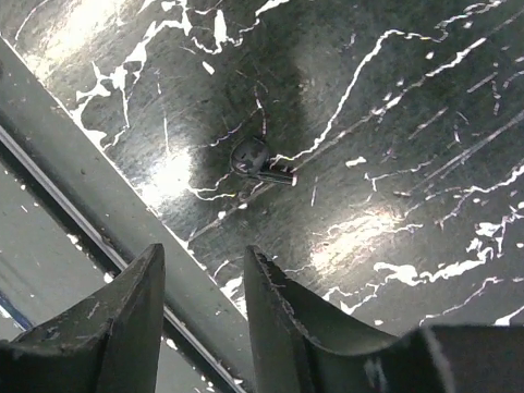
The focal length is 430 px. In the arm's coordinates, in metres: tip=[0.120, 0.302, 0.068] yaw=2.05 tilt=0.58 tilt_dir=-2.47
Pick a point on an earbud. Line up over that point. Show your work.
Earbud: pixel (258, 161)
Going straight down, the gripper lands at: (217, 201)
Error right in the picture ≈ 0.020 m
Error up in the picture ≈ 0.021 m
Picture right, in the arm's axes = (cos(yaw), sin(yaw)) = (cos(2.05), sin(2.05)) = (-0.461, 0.887)
Picture up, in the arm's axes = (-sin(yaw), cos(yaw)) = (-0.887, -0.461)
Move = error right · picture right + error up · picture up = 0.020 · (-0.461, 0.887) + 0.021 · (-0.887, -0.461) = (-0.028, 0.008) m
New position = tip + move = (0.120, 0.302) + (-0.028, 0.008) = (0.092, 0.310) m
Length of the move = √((-0.028)² + 0.008²) = 0.029 m
Lined up to begin with (within 0.02 m)? 0.029 ≥ 0.02, so no
